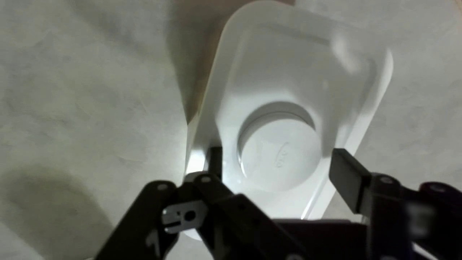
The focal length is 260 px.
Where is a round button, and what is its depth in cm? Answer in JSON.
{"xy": [279, 141], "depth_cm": 15.8}
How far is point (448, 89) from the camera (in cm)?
35.5
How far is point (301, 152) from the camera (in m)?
0.162
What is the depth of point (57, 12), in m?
0.264
